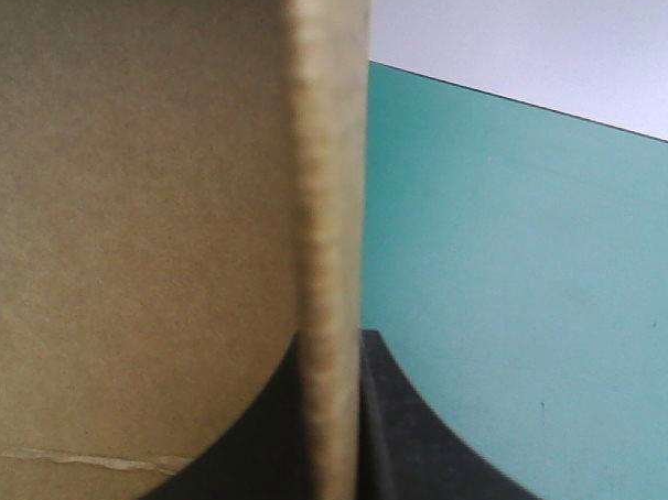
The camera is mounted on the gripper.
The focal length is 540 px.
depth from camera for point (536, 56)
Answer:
444 mm
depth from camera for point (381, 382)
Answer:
95 mm
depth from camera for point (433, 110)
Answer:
441 mm
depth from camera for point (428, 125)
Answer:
436 mm
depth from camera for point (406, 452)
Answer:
75 mm
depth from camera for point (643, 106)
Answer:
412 mm
